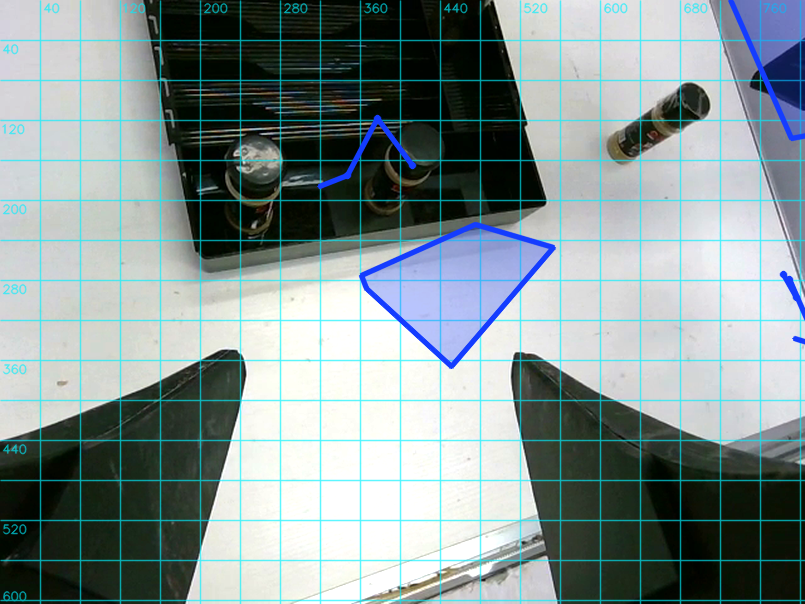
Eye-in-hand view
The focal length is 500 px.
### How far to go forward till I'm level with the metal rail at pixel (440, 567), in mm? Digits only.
15

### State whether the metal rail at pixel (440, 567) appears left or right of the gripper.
right

